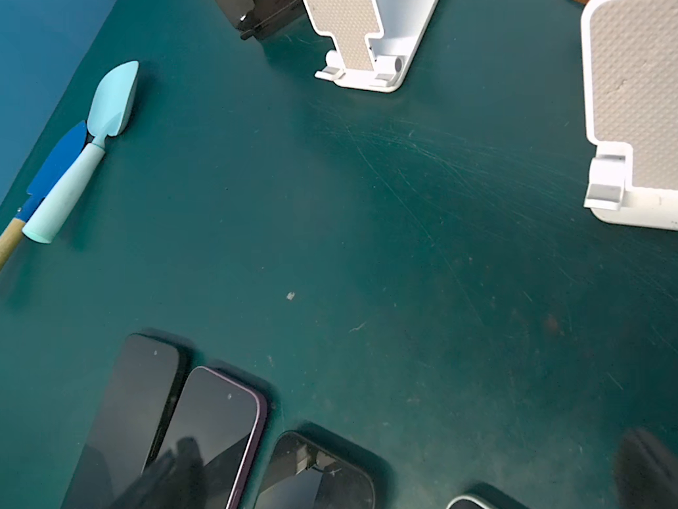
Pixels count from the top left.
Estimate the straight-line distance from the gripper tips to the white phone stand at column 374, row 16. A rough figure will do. 10 inches in a straight line.
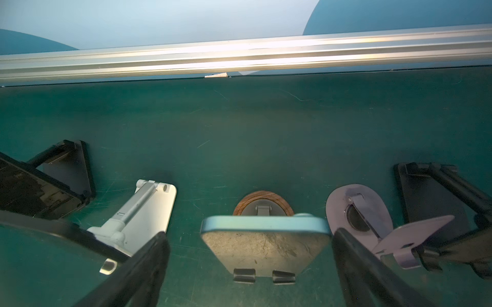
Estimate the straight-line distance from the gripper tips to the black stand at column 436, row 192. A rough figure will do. 12 inches in a straight line.
